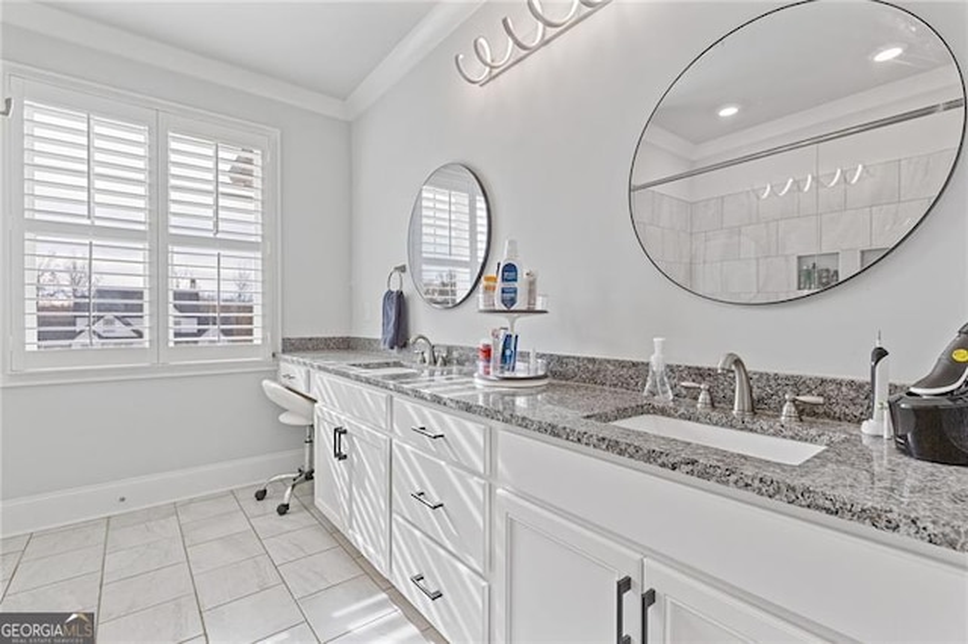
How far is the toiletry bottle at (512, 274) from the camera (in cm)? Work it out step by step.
Edges: (510, 239), (511, 310)
Actual size across the line of sight ≈ 27.7 cm
Size in pixels = √((511 − 510)² + (310 − 239)²) = 71 px
Focal length ≈ 460 px
Depth = focal length × actual size ÷ size in pixels = 460 × 27.7 ÷ 71 = 179.5 cm
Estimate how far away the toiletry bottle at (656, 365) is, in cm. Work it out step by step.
Edges: (653, 338), (663, 401)
Actual size across the line of sight ≈ 19.8 cm
Size in pixels = √((663 − 653)² + (401 − 338)²) = 64 px
Depth = focal length × actual size ÷ size in pixels = 460 × 19.8 ÷ 64 = 142.3 cm
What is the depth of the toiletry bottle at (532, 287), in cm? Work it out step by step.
Edges: (531, 269), (531, 310)
Actual size across the line of sight ≈ 15.7 cm
Size in pixels = 310 − 269 = 41 px
Depth = focal length × actual size ÷ size in pixels = 460 × 15.7 ÷ 41 = 176.1 cm
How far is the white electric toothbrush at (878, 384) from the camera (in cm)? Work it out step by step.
Edges: (878, 330), (878, 437)
Actual size across the line of sight ≈ 23.2 cm
Size in pixels = 437 − 330 = 107 px
Depth = focal length × actual size ÷ size in pixels = 460 × 23.2 ÷ 107 = 99.7 cm
